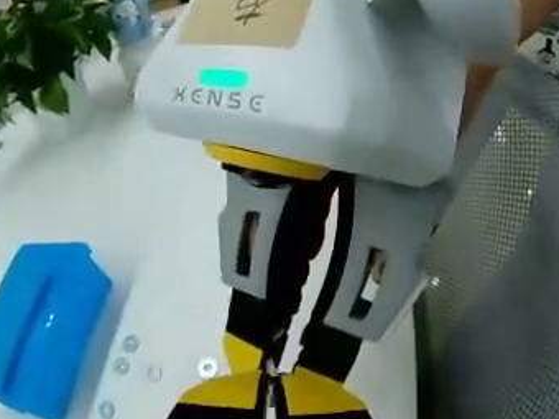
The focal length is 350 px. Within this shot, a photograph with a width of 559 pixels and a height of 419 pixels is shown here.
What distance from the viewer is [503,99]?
200mm

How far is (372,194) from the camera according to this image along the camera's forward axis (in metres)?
0.104

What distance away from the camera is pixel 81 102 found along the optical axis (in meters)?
0.631

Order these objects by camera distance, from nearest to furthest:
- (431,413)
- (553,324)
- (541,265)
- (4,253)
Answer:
(553,324)
(541,265)
(431,413)
(4,253)

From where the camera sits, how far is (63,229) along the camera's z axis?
1.317 ft

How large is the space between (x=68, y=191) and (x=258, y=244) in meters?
0.463

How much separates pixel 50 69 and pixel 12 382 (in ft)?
1.681

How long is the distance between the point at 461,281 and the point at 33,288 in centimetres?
42.3

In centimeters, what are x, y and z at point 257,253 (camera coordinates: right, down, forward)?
(-0.8, 1.7, 13.2)

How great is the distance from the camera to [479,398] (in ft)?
0.547

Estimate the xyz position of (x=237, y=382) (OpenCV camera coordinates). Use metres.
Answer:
(-0.012, 0.053, 0.096)

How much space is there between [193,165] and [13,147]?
0.649 m

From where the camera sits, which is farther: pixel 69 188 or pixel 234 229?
pixel 69 188

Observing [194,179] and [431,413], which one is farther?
[194,179]

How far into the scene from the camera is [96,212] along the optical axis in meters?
0.409

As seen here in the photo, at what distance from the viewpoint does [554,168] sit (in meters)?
0.156

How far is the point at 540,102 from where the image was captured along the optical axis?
164mm

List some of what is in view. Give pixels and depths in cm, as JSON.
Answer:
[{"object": "washers", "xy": [207, 365], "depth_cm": 24.3}, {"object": "blue container", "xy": [38, 327], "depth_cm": 29.1}]
